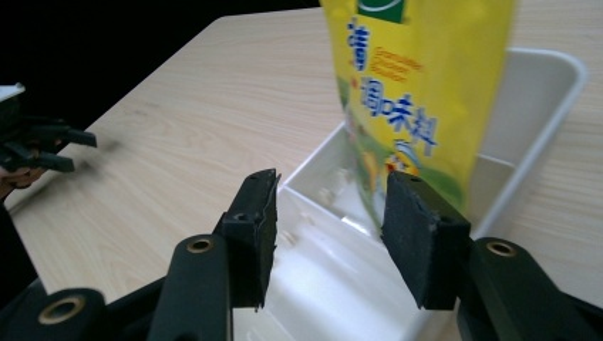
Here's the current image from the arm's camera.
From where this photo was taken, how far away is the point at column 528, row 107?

20.1 cm

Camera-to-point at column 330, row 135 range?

26.1 cm

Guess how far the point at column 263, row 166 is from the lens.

34.7 cm

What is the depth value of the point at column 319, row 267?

24.2 cm

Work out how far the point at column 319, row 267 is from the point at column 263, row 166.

14.4 cm

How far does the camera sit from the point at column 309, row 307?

22.6 cm

